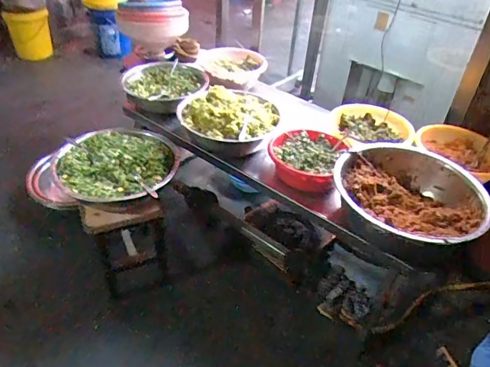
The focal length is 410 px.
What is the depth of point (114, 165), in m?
1.225
